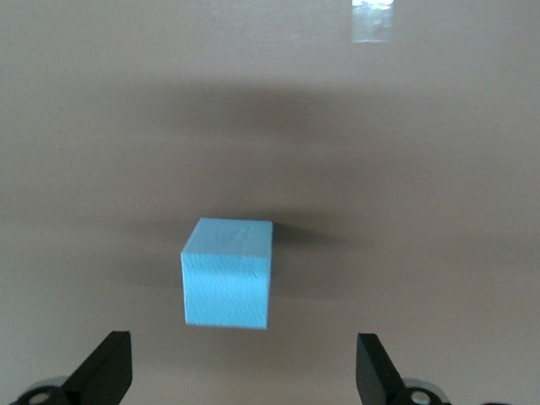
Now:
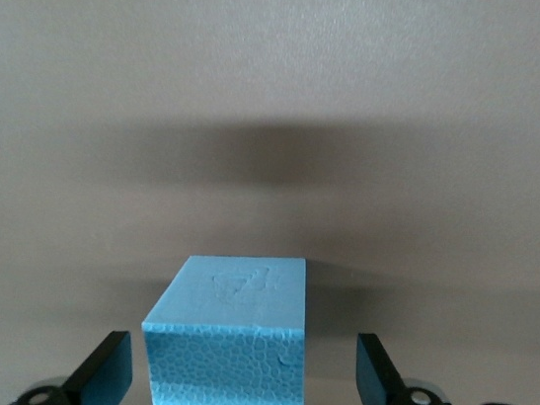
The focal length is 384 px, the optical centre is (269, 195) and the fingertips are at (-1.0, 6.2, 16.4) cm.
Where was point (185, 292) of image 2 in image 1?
[201, 239]
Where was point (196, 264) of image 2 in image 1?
[206, 223]
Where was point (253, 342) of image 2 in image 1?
[240, 264]
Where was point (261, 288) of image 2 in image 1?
[245, 237]
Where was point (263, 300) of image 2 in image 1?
[246, 244]
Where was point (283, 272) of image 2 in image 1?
[258, 229]
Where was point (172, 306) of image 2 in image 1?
[195, 246]
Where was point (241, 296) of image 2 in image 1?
[233, 242]
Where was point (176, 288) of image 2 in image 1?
[195, 237]
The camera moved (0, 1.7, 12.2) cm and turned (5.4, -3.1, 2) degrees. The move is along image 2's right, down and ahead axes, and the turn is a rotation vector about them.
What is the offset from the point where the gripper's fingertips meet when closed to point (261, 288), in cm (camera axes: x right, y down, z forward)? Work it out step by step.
In image 1: (245, 237)
Lens distortion: small, but the parallax is too slight for a reliable depth
Estimated depth ~ 16.0 cm
Right of the camera = (x - centre x) * depth / focal length = (261 - 269) * 16.0 / 384 = -0.3 cm
Down from the camera = (y - centre y) * depth / focal length = (288 - 195) * 16.0 / 384 = 3.9 cm
Offset = (right, down, depth) - fingertips = (-0.3, 3.9, 16.0) - (-1.0, 6.2, 16.4) = (0.7, -2.3, -0.4) cm
Between the fingers? no
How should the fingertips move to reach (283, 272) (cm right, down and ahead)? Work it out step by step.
In image 1: (258, 229)
Lens distortion: small
Corrected for the turn = (258, 229) rotated by (-5.4, 3.1, -2) degrees = (281, 266)
Disparity in y = 266 - 272 = -6 px, too small to triangulate
Estimated depth ~ 17.6 cm
Right of the camera = (x - centre x) * depth / focal length = (283 - 269) * 17.6 / 384 = 0.6 cm
Down from the camera = (y - centre y) * depth / focal length = (272 - 195) * 17.6 / 384 = 3.5 cm
Offset = (right, down, depth) - fingertips = (0.6, 3.5, 17.6) - (-1.0, 6.2, 16.4) = (1.6, -2.7, 1.2) cm
Between the fingers? no
